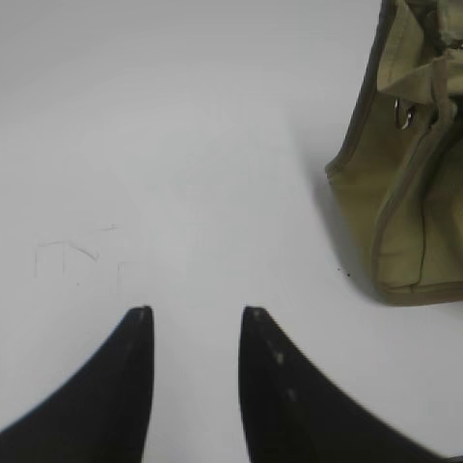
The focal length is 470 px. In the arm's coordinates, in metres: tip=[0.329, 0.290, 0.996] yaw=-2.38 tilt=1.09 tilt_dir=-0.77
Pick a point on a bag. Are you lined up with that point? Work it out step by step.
Bag: pixel (419, 226)
Spot straight below the gripper: below the image
Error right in the image ≈ 0.120 m
Error up in the image ≈ 0.120 m
Image right, in the arm's axes = (cos(yaw), sin(yaw)) = (cos(-2.38), sin(-2.38)) = (-0.724, -0.690)
Image up, in the arm's axes = (-sin(yaw), cos(yaw)) = (0.690, -0.724)
Move = error right · image right + error up · image up = 0.120 · (-0.724, -0.690) + 0.120 · (0.690, -0.724) = (-0.004, -0.170) m
Target = tip + move = (0.329, 0.290) + (-0.004, -0.170) = (0.325, 0.120) m
Distance to move = √((-0.004)² + (-0.170)²) = 0.170 m
Lined up (within 0.02 m)? 0.170 ≥ 0.02, so no
